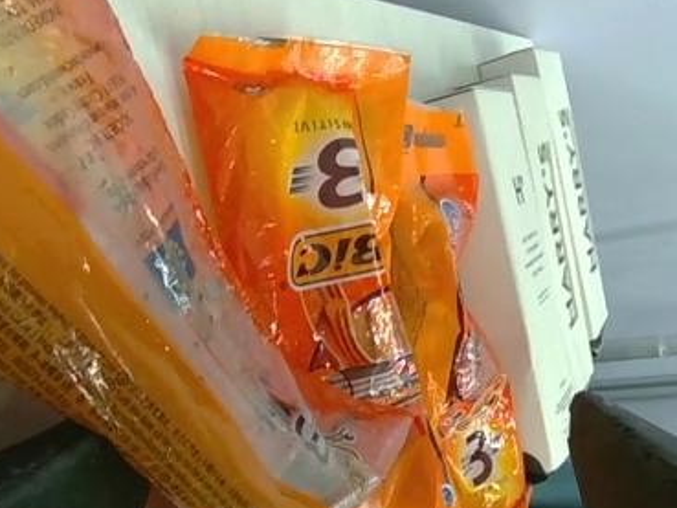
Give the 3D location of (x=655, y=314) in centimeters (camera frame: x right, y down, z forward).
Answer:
(41.1, 7.8, 90.3)

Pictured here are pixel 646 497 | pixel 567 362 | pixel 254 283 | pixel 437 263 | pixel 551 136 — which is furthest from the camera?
pixel 551 136

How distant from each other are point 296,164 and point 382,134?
36mm

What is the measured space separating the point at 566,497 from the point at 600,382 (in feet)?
0.981

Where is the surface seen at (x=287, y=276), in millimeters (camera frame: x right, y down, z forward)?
(-13, 6, 186)

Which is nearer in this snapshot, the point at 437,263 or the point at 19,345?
the point at 19,345

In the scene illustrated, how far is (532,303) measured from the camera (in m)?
0.299

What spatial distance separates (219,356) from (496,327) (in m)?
0.188

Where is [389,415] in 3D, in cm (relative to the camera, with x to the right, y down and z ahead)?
(1.4, 4.4, 19.1)

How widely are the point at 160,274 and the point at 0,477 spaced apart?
0.042 metres

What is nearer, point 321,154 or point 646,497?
point 646,497

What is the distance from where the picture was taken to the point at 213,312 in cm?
13.3

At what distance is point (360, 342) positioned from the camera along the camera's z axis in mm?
192

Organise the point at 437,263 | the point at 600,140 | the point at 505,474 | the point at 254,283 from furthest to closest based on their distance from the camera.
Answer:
1. the point at 600,140
2. the point at 505,474
3. the point at 437,263
4. the point at 254,283

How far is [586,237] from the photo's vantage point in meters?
0.406

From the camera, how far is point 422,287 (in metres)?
0.237

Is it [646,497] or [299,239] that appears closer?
[646,497]

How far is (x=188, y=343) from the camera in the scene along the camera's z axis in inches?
4.86

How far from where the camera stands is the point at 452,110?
29.0 centimetres

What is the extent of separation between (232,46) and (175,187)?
6.5 cm

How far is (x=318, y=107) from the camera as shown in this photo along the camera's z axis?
19.4 centimetres

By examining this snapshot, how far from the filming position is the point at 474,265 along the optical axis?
0.295 meters

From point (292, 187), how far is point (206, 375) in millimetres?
75
